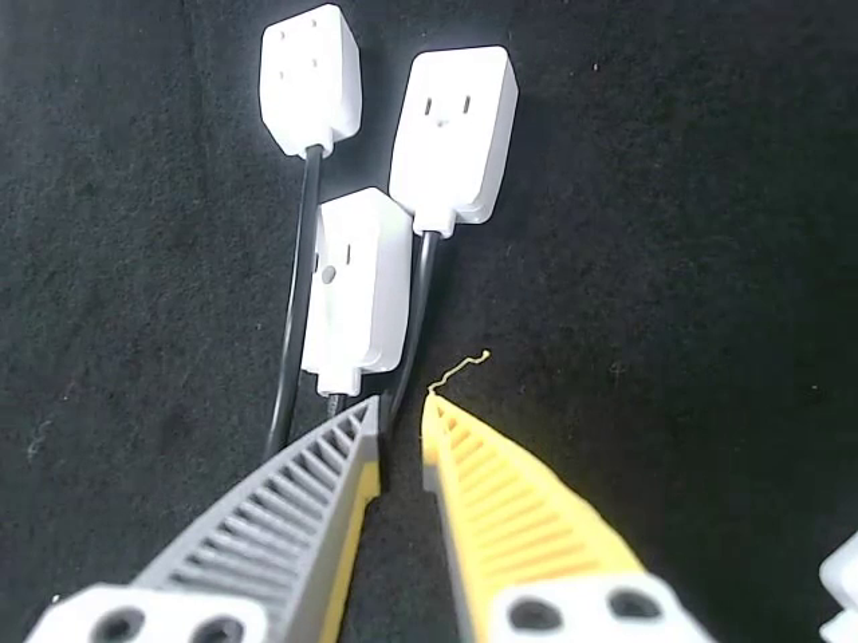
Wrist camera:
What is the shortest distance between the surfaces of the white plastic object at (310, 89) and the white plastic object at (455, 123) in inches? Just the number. 0.7
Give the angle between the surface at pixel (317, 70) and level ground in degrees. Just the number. 3
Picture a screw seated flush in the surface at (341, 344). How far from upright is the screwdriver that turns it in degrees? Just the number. 15
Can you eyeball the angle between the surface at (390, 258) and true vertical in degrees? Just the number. 27
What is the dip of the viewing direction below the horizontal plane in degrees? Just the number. 65
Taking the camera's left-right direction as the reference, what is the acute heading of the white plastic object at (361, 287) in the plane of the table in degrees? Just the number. 86
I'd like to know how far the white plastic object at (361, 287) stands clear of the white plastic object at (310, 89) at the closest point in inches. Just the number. 0.9
